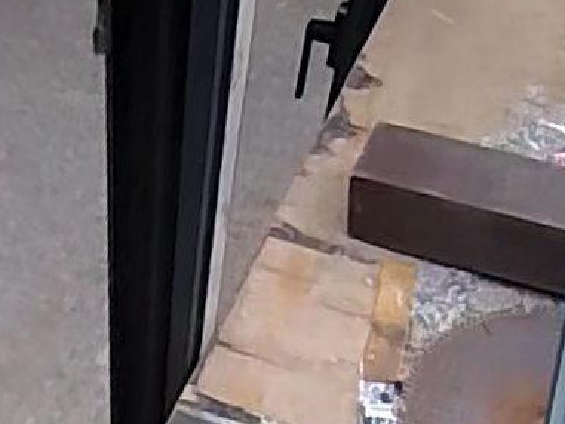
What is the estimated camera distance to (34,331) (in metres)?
1.703

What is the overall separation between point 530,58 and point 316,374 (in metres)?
0.489

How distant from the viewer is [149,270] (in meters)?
0.697

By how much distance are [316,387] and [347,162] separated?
265 mm

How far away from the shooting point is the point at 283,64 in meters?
2.204

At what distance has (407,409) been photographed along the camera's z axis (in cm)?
78.1

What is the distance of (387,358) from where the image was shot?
2.676 feet

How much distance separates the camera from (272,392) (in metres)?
0.788

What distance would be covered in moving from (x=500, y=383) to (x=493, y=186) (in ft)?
0.548

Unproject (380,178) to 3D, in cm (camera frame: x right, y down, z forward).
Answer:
(8.5, -2.9, 85.1)

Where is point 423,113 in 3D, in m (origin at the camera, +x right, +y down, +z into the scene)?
(0.149, -0.104, 1.036)

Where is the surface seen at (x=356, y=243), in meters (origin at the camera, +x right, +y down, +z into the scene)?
(0.068, 0.029, 0.897)

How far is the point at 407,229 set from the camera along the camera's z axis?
0.871 meters

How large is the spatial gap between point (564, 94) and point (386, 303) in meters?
0.365

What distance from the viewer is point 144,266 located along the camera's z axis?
0.698m

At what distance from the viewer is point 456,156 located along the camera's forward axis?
853 mm

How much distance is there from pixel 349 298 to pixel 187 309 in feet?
0.650

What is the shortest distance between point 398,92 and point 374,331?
0.318 metres
